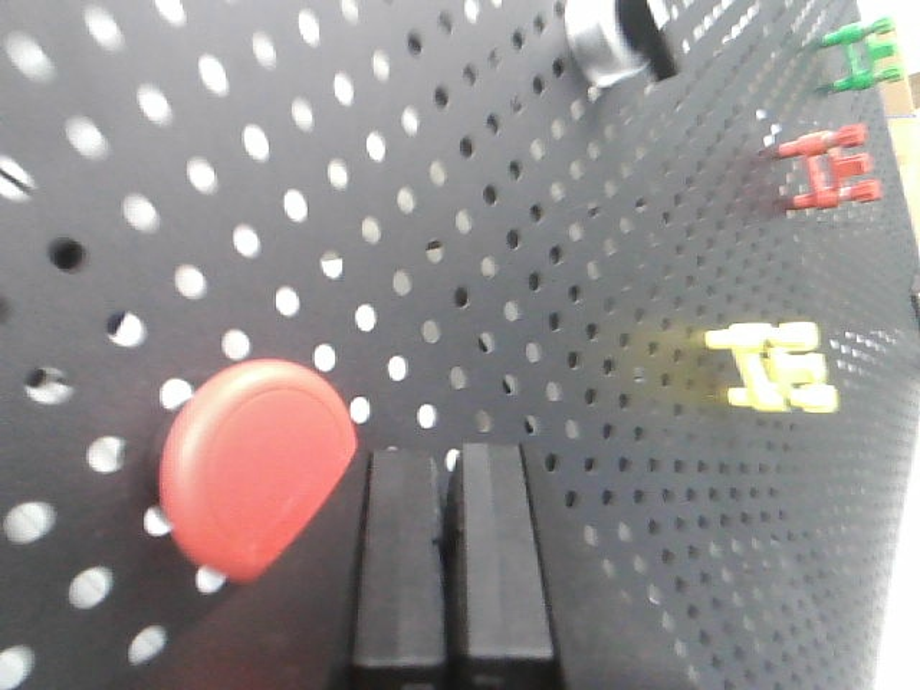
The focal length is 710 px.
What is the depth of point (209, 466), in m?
0.13
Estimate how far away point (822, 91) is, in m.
0.49
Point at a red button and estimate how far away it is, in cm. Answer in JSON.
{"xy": [256, 466], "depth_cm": 13.5}
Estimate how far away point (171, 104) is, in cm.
14.3
